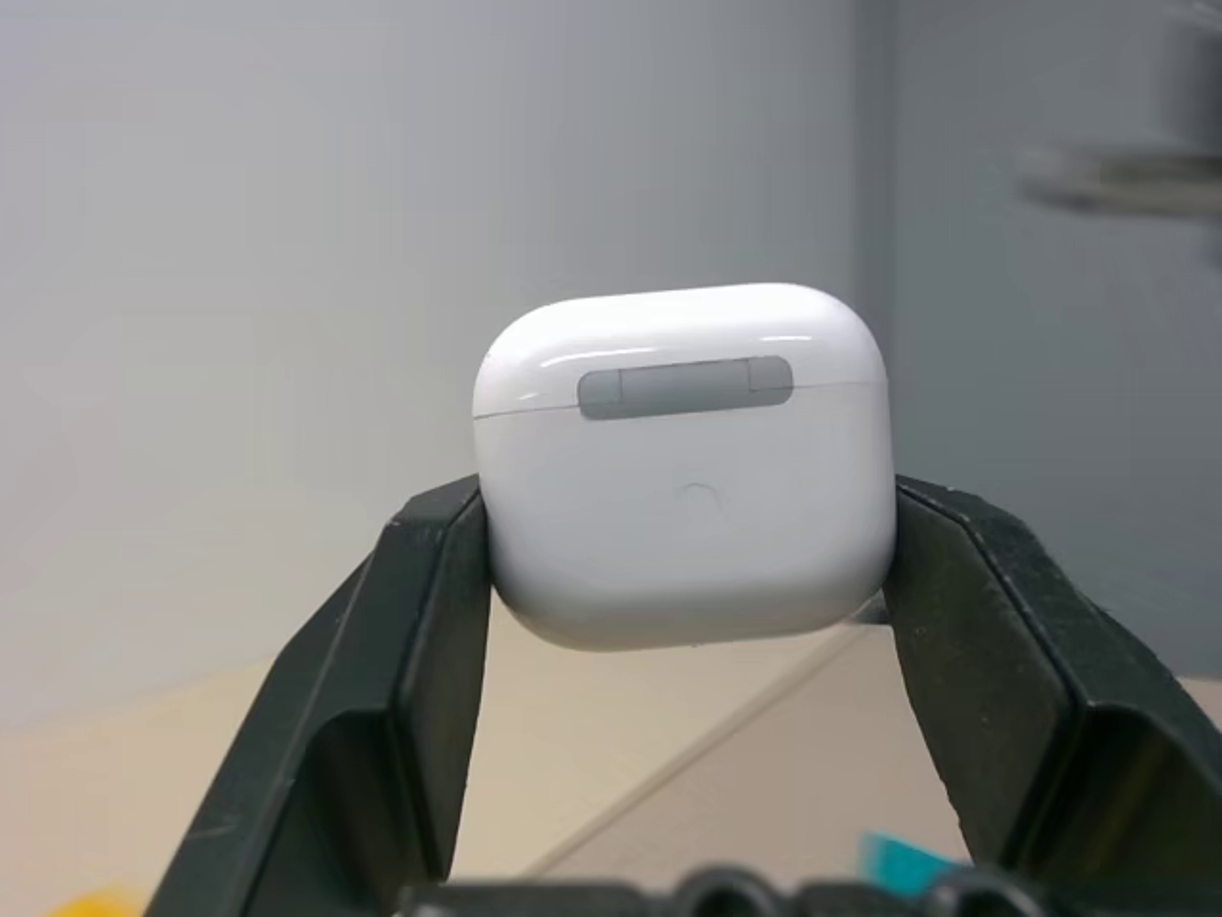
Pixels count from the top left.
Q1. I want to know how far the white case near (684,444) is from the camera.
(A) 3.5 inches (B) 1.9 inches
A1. A

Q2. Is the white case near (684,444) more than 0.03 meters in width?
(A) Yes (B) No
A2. A

